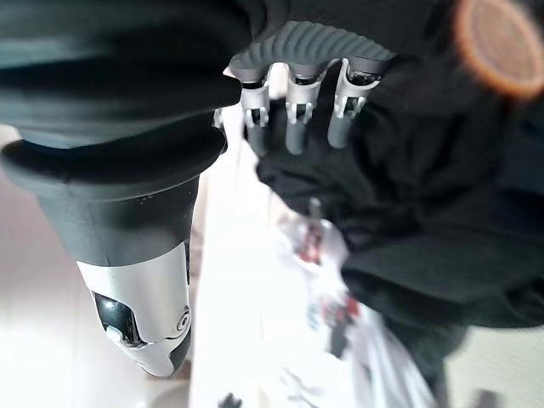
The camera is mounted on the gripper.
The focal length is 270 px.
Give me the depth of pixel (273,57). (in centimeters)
9.2
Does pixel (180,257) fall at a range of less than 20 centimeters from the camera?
Yes.
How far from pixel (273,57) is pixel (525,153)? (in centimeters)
13.4
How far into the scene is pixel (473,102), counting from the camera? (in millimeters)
153
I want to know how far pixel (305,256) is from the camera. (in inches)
13.0
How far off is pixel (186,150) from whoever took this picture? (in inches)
2.4
